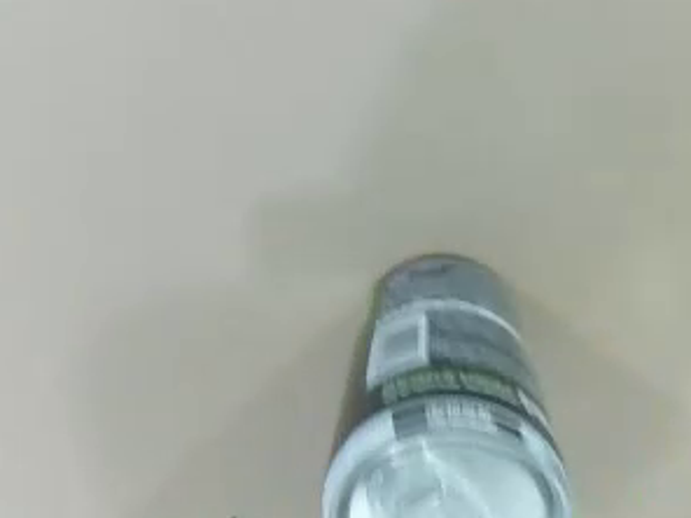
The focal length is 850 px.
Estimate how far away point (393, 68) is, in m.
0.275
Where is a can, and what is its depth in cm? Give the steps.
Position in the image: (444, 491)
Edge pixels: (334, 444), (554, 444)
Size in the image = 554 - 334 = 220 px
Real size ≈ 4.7 cm
Distance = focal length × real size / size in the image = 850 × 4.7 / 220 = 18.2 cm
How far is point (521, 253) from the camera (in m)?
0.295
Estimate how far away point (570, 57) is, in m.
0.275
